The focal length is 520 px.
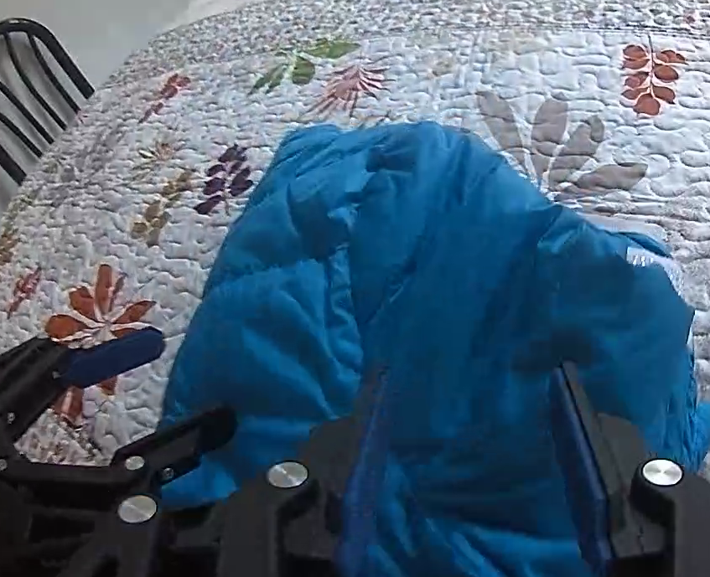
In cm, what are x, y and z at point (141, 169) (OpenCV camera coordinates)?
(-26.0, -13.3, 56.5)

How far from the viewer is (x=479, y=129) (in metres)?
0.378

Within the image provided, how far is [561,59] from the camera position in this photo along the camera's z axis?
0.392 metres

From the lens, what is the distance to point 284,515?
0.076 meters

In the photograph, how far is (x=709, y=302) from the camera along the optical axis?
23.4cm

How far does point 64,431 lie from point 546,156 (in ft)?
1.487

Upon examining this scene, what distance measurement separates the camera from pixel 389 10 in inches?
21.74

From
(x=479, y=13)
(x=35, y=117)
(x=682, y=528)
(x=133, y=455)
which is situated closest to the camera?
(x=682, y=528)

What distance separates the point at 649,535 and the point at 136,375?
0.387 meters

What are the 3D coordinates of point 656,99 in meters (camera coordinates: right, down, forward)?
(0.228, -0.146, 0.327)

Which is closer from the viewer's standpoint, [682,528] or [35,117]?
[682,528]

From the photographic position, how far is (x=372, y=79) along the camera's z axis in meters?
0.476

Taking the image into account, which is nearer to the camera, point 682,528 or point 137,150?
point 682,528

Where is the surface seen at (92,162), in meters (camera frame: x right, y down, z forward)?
(-0.384, -0.165, 0.653)

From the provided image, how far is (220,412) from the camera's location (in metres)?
0.199

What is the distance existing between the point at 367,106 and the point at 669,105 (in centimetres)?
26.4

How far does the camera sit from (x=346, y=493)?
3.18 inches

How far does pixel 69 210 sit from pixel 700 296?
68.7cm

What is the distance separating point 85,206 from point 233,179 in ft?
0.844

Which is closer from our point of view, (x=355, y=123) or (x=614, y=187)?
(x=614, y=187)

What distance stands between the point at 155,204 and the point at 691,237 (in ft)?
1.583

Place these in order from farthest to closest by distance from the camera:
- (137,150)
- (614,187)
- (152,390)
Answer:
(137,150) → (152,390) → (614,187)

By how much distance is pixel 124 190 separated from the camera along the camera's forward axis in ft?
1.819
